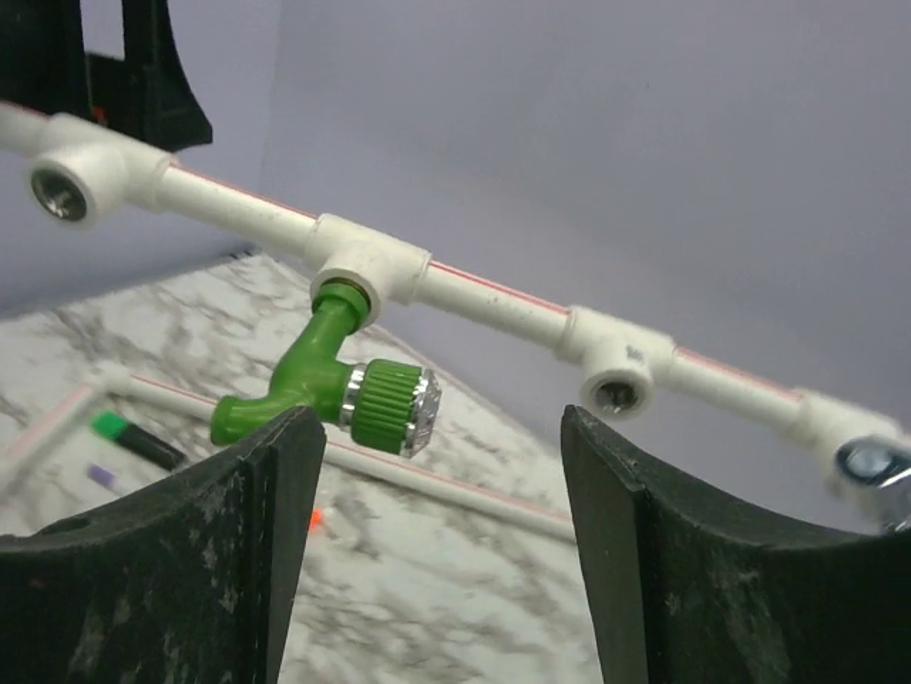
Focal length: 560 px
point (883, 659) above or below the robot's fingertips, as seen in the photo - below
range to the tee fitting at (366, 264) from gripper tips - 14.8 cm
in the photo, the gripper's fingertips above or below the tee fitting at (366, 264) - below
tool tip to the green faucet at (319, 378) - 9.1 cm
